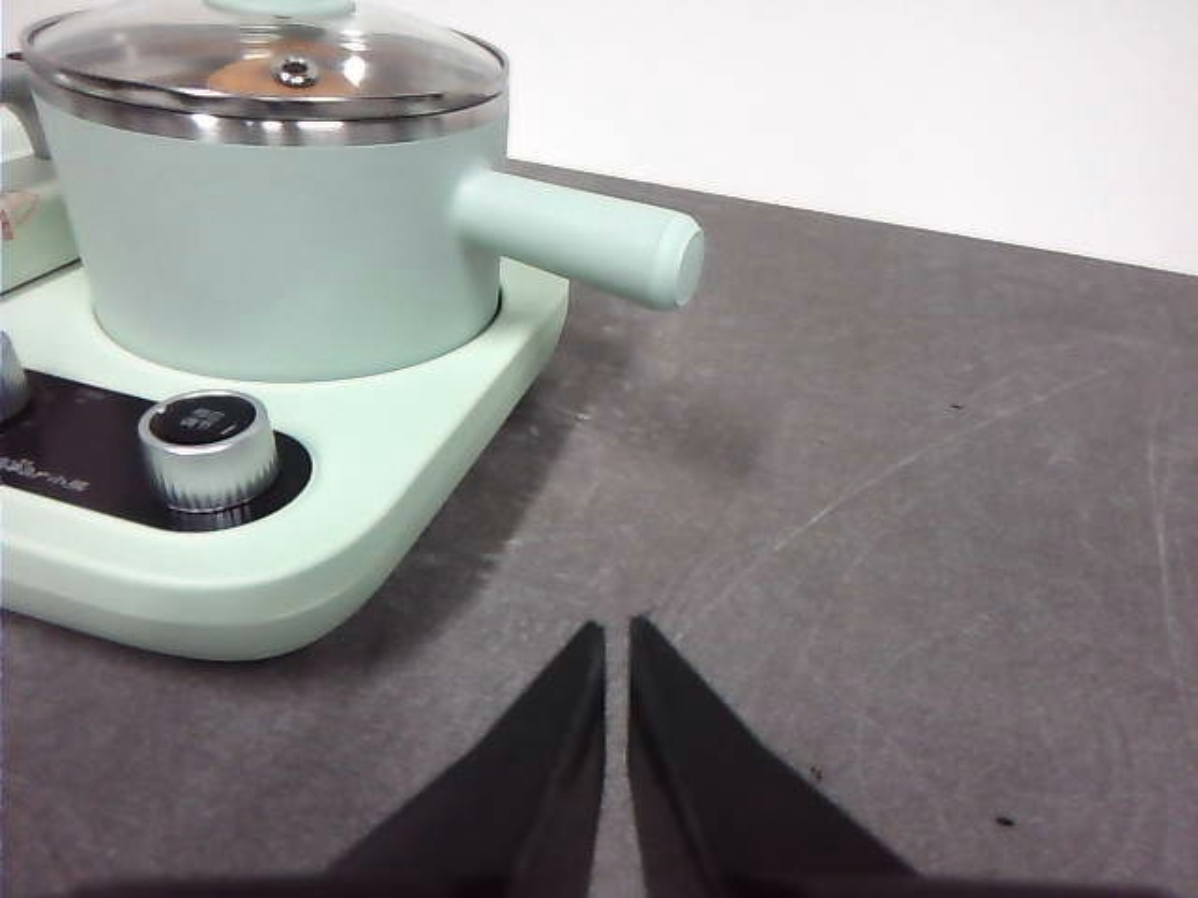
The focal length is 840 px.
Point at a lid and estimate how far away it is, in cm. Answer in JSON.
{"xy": [281, 45], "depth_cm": 27.0}
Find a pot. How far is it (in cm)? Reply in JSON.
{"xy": [292, 206], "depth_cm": 25.7}
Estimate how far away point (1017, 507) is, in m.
0.370
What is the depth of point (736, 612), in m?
0.299
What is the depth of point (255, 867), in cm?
20.7
